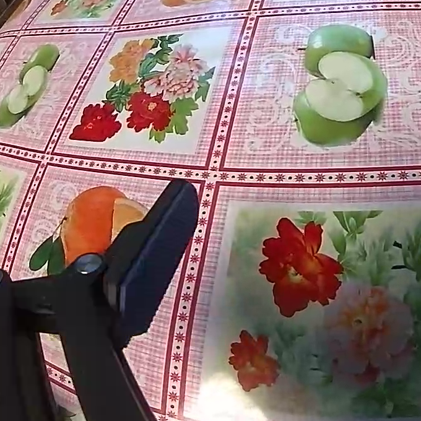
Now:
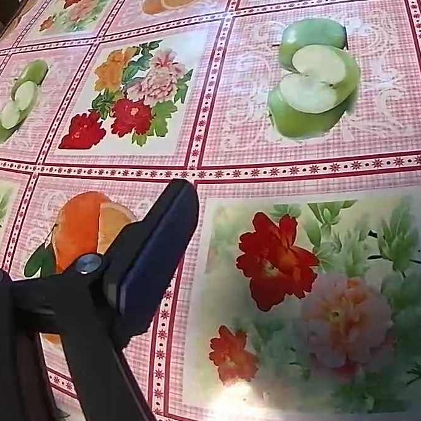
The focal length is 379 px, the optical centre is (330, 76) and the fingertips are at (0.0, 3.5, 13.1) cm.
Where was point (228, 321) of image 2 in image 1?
[250, 325]
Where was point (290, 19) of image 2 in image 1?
[316, 23]
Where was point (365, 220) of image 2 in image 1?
[390, 230]
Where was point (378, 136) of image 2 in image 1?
[404, 148]
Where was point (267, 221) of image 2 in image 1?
[292, 227]
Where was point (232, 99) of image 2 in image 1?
[256, 101]
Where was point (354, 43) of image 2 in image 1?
[381, 53]
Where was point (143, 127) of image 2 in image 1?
[161, 123]
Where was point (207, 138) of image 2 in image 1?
[230, 139]
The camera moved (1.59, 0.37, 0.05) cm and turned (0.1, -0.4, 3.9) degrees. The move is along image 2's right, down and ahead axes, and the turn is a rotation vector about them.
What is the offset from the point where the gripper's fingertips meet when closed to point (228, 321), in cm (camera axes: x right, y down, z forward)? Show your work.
Same point in image 1: (250, 325)
Lens distortion: too large to triangulate
Depth by eye ≈ 12.2 cm
Right of the camera ≈ -4.0 cm
Down from the camera ≈ 9.6 cm
From the fingertips = (right, down, depth) - fingertips = (-4.0, 9.6, 12.2) - (0.0, 3.5, 13.1) = (-4.0, 6.1, -0.9) cm
Is that point where the fingertips would close? no
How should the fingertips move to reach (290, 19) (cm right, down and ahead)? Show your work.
Same point in image 1: (316, 23)
Lens distortion: small
Corrected for the turn = (316, 23) rotated by (-0.1, 0.4, -3.9) degrees = (315, 25)
Disparity in x = 315 - 290 = 25 px
Pixels from centre = 315 - 330 = -15 px
Depth = (focal length * move right - pixels from centre * move ahead) / disparity = (379 * 1.59 - (-15) * 0.05) / 25 = (602.61 - (-0.75)) / 25 = 603.36 / 25 = 24.1 cm
Right of the camera = (x - centre x) * depth / focal length = (290 - 330) * 24.1 / 379 = -2.5 cm
Down from the camera = (y - centre y) * depth / focal length = (19 - 76) * 24.1 / 379 = -3.6 cm
From the fingertips = (right, down, depth) - fingertips = (-2.5, -3.6, 24.1) - (0.0, 3.5, 13.1) = (-2.5, -7.1, 11.0) cm
Is that point where the fingertips would close? no
